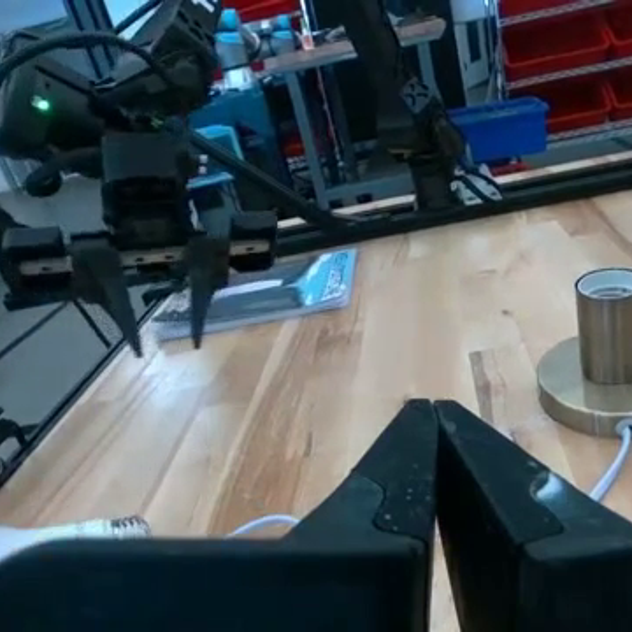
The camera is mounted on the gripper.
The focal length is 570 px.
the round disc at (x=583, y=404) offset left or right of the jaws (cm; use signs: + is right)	+10.6
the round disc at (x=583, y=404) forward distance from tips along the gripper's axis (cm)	19.3
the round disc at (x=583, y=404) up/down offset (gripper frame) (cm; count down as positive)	+10.5
